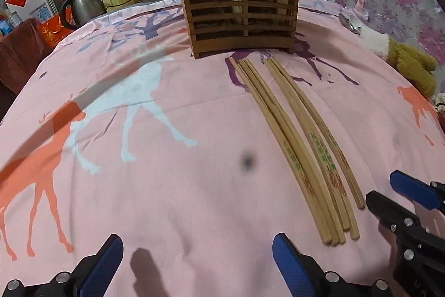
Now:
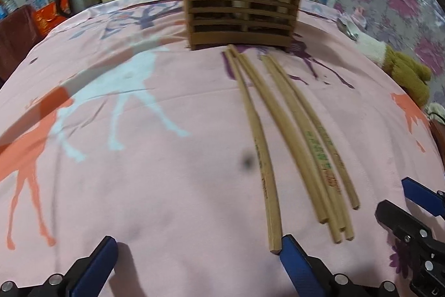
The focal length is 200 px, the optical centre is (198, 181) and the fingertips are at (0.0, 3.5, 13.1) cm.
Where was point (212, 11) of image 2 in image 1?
[212, 18]
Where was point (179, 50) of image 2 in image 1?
[183, 59]
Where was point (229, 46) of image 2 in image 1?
[232, 52]
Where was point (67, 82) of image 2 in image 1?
[78, 96]
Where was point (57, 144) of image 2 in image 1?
[72, 157]
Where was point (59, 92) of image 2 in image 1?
[71, 106]
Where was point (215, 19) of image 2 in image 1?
[216, 26]
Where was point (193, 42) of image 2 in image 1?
[197, 50]
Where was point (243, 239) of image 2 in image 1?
[248, 241]
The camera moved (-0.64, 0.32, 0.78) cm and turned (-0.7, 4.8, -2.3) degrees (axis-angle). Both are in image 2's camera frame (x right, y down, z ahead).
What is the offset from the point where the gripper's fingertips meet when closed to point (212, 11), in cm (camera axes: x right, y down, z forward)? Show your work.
Match in image 1: (212, 18)
Lens distortion: too large to triangulate
Estimated depth ≈ 16.5 cm
Right of the camera ≈ 1.6 cm
Down from the camera ≈ -19.3 cm
From the fingertips = (right, down, depth) - fingertips = (1.6, -19.3, 16.5) - (0.0, 3.5, 13.1) = (1.6, -22.8, 3.4) cm
Between the fingers? no
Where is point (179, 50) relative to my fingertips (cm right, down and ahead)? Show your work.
Match in image 1: (183, 59)
Lens distortion: too large to triangulate
Estimated depth ≈ 20.7 cm
Right of the camera ≈ -2.4 cm
Down from the camera ≈ -16.1 cm
From the fingertips = (right, down, depth) - fingertips = (-2.4, -16.1, 20.7) - (0.0, 3.5, 13.1) = (-2.4, -19.6, 7.6) cm
Between the fingers? no
